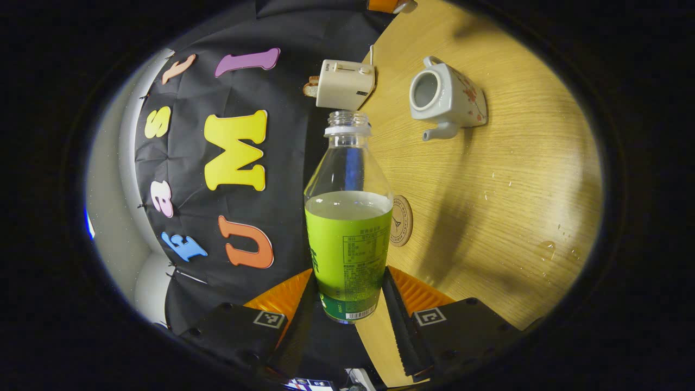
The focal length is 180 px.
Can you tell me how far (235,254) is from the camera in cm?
63.9

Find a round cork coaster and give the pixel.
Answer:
(401,220)

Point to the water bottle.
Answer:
[348,217]

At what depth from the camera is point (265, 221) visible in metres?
0.61

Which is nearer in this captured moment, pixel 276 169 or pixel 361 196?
pixel 361 196

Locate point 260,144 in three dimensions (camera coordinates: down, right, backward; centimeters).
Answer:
(-22.0, -30.4, -52.4)

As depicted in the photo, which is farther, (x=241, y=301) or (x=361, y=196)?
(x=241, y=301)

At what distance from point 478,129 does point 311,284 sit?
211 mm

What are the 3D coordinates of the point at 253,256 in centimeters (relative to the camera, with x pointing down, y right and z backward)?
(28.4, -41.7, -65.1)

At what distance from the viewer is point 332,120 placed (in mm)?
101

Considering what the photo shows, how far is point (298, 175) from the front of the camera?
22.83 inches

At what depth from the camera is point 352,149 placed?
102mm

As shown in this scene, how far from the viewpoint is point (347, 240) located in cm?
9.2

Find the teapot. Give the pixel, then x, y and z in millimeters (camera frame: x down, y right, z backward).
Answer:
(445, 100), at (-79, 69, -89)

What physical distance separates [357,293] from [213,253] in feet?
2.87

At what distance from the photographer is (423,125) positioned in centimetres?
20.8

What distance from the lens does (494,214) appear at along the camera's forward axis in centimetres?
10.8

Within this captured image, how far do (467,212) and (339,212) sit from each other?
5.17 inches

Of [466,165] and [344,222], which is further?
[466,165]

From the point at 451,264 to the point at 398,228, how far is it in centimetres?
11.9
